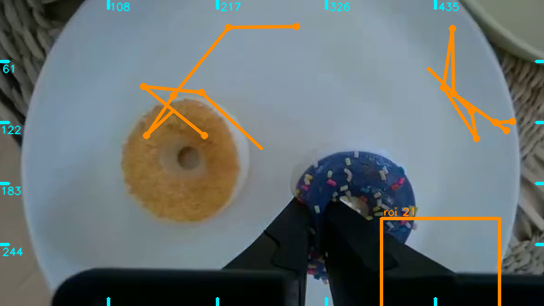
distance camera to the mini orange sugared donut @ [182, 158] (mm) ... 115
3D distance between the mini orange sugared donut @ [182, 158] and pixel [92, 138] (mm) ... 42
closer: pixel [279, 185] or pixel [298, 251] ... pixel [298, 251]
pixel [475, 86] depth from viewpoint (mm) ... 140
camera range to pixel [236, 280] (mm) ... 34
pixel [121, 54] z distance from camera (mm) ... 120
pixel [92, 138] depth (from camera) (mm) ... 124
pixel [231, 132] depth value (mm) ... 115
